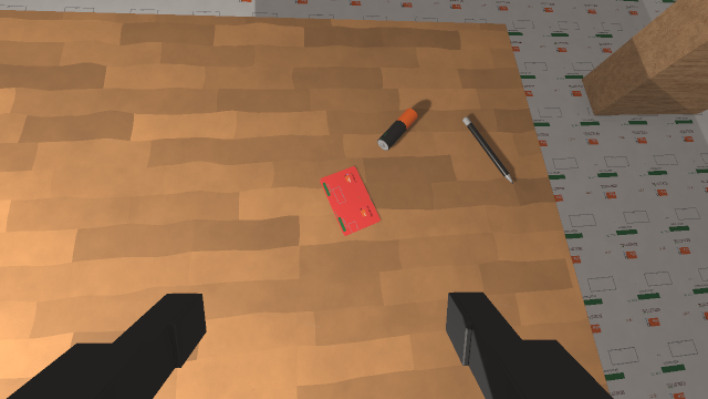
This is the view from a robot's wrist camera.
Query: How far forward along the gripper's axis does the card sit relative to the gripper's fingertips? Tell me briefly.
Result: Approximately 0.288 metres.
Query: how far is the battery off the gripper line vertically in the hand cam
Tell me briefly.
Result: About 0.078 metres up.
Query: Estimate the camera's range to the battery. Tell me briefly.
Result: Looks like 0.443 metres.
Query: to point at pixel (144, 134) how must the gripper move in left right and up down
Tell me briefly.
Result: Adjust 0.264 metres to the left and 0.071 metres up.
